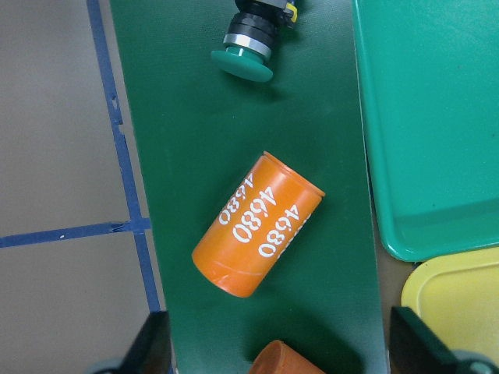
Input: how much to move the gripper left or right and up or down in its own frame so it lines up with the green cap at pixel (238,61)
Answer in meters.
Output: The gripper should go 0.019 m left and 0.123 m up.
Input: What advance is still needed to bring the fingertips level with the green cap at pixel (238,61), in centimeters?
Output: Approx. 6.0 cm.
